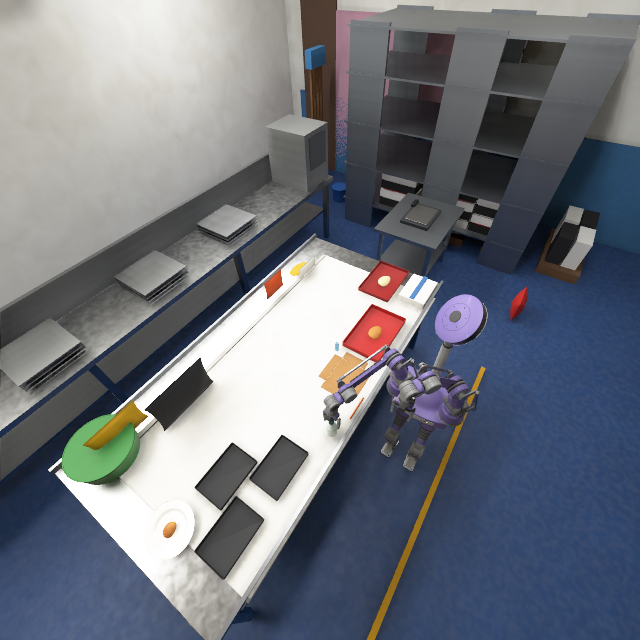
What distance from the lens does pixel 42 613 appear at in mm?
2193

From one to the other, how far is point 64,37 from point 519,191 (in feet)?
15.257

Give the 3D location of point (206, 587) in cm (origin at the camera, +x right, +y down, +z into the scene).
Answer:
(-53.4, 126.0, 156.4)

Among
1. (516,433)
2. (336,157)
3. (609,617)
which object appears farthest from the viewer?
(336,157)

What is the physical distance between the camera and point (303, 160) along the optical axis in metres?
3.696

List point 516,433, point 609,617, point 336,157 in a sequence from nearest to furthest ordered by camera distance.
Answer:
point 609,617 → point 516,433 → point 336,157

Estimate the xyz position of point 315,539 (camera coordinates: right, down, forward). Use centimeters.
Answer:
(-3.3, 159.7, 241.5)

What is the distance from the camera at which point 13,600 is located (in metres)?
2.242

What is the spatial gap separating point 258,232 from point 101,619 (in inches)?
127.51

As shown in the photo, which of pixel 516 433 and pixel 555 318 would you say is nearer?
pixel 516 433

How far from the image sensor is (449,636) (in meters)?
2.062

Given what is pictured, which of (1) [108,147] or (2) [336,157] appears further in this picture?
(2) [336,157]

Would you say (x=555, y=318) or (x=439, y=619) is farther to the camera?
(x=555, y=318)

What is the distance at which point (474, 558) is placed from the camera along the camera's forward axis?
2314 mm

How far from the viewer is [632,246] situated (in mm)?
4359

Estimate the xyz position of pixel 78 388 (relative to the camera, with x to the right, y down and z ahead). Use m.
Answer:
(-2.026, 0.575, 2.786)

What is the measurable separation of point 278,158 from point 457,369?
10.076 ft

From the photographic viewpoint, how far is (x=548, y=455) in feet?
9.014

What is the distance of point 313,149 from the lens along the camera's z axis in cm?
369.1

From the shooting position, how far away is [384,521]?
97.47 inches

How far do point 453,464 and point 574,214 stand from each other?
3547mm

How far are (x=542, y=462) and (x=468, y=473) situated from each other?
627 millimetres

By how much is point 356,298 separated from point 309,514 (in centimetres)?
171.5
